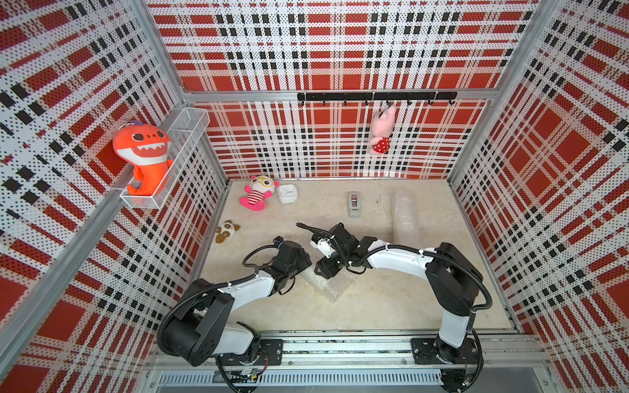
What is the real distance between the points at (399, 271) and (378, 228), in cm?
47.3
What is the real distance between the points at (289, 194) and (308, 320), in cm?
54.8
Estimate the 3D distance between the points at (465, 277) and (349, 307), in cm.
45.5
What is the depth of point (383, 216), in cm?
109.5
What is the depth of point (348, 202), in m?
1.11
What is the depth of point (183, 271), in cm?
93.7
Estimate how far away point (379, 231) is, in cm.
106.2
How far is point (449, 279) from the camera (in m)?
0.48
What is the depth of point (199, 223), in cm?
105.7
